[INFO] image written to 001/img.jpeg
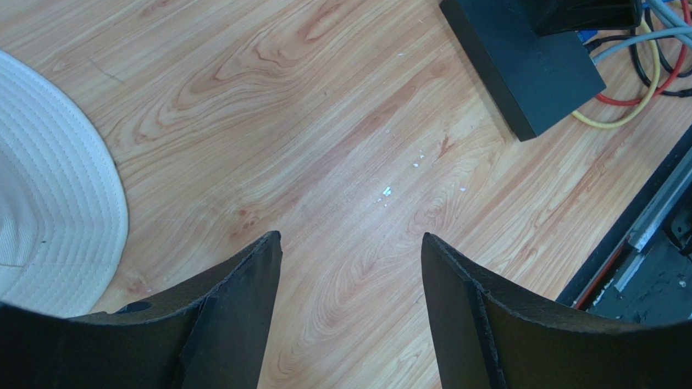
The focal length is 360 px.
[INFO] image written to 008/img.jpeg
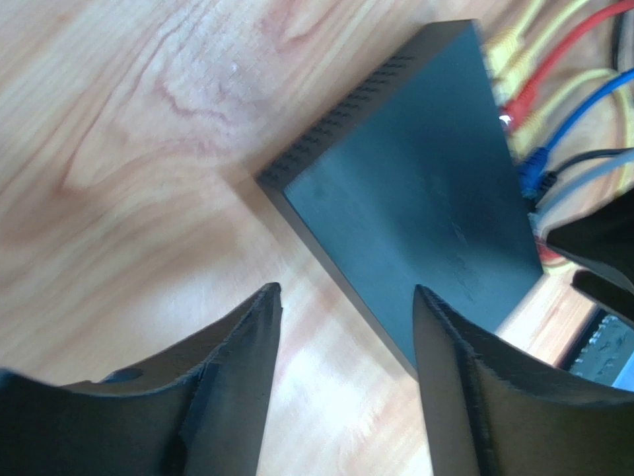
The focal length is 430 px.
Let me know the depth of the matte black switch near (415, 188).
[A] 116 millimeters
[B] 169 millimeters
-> B
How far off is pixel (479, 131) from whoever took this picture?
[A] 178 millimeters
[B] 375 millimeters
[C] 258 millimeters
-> A
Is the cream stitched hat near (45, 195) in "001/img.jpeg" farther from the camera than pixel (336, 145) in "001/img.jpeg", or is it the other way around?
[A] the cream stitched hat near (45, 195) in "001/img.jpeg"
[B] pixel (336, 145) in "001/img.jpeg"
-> B
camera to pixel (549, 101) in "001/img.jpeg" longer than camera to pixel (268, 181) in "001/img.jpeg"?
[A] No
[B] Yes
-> B
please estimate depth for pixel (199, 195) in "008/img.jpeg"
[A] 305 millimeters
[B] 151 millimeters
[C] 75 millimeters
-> B
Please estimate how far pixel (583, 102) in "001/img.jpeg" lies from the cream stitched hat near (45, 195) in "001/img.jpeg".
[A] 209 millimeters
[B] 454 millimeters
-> B
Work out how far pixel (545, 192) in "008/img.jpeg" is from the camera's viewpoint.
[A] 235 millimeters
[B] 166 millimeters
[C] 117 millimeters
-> A
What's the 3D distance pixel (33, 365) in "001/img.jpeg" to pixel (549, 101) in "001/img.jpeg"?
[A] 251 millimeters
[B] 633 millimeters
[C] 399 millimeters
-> C
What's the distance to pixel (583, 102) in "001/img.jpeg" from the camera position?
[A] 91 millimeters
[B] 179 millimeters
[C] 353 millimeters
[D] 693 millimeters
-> C
